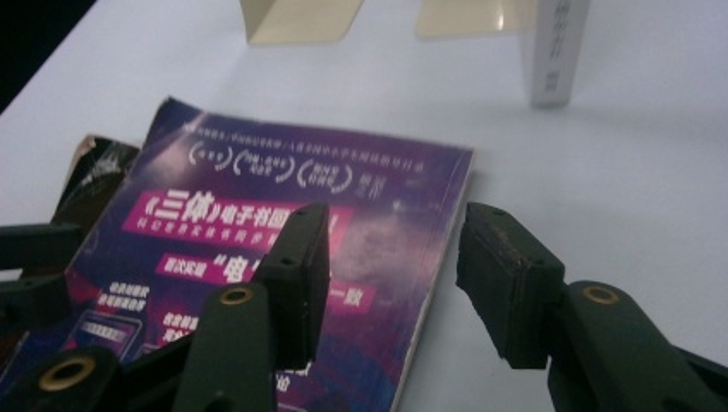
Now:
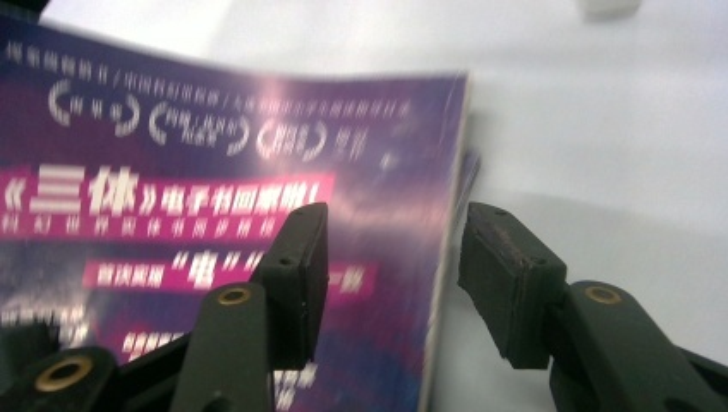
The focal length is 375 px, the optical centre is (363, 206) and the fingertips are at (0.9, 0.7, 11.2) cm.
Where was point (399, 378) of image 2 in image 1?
[379, 380]
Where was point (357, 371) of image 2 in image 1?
[347, 371]
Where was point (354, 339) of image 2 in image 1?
[345, 343]
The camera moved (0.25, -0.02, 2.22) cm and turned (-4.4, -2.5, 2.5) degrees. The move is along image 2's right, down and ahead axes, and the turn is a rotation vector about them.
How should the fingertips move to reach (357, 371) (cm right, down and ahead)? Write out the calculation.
Same point in image 1: (347, 371)
Lens distortion: small
With the camera's turn undone = (347, 371) rotated by (4.4, 2.5, -2.5) degrees = (370, 338)
Disparity in y = 338 - 371 = -33 px
Pixels from centre = 338 - 206 = 132 px
Depth = (focal length · move down - pixels from centre · move ahead) / disparity = (375 · (-0.02) - 132 · 2.22) / (-33) = (-7.5 - 293.04) / (-33) = -300.54 / (-33) = 9.1 cm
Right of the camera = (x - centre x) · depth / focal length = (357 - 363) · 9.1 / 375 = -0.1 cm
Down from the camera = (y - centre y) · depth / focal length = (371 - 206) · 9.1 / 375 = 4.0 cm
Offset = (right, down, depth) - fingertips = (-0.1, 4.0, 9.1) - (0.9, 0.7, 11.2) = (-1.0, 3.3, -2.1) cm
Between the fingers? no
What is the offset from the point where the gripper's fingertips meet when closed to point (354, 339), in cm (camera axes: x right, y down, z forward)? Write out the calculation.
Same point in image 1: (345, 343)
Lens distortion: small
With the camera's turn undone = (345, 343) rotated by (4.4, 2.5, -2.5) degrees = (367, 311)
Disparity in y = 311 - 339 = -28 px
Pixels from centre = 311 - 206 = 105 px
Depth = (focal length · move down - pixels from centre · move ahead) / disparity = (375 · (-0.02) - 105 · 2.22) / (-28) = (-7.5 - 233.1) / (-28) = -240.6 / (-28) = 8.6 cm
Right of the camera = (x - centre x) · depth / focal length = (354 - 363) · 8.6 / 375 = -0.2 cm
Down from the camera = (y - centre y) · depth / focal length = (339 - 206) · 8.6 / 375 = 3.1 cm
Offset = (right, down, depth) - fingertips = (-0.2, 3.1, 8.6) - (0.9, 0.7, 11.2) = (-1.1, 2.4, -2.6) cm
Between the fingers? maybe
